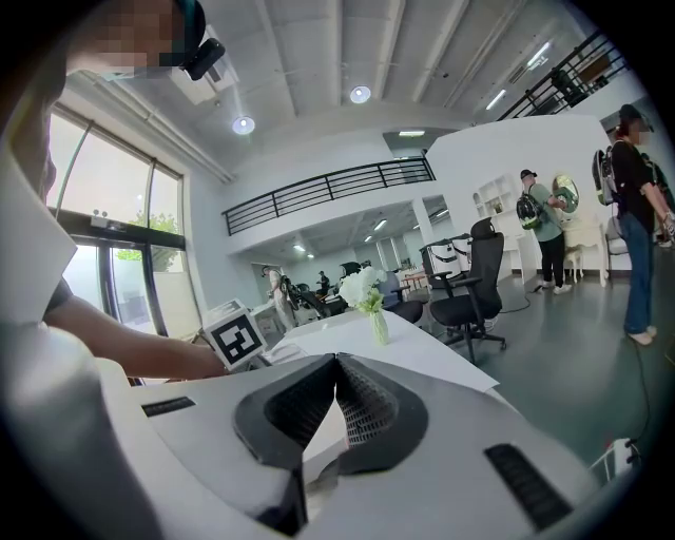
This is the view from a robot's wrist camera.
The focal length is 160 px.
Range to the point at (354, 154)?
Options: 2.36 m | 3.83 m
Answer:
3.83 m
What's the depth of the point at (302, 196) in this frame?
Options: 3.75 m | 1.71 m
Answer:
3.75 m
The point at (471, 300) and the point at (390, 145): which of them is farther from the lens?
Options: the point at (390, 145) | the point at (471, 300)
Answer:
the point at (390, 145)
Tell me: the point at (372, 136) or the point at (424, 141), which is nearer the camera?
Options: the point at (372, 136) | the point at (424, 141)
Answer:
the point at (372, 136)
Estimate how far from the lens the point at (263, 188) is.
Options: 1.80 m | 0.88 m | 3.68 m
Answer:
3.68 m
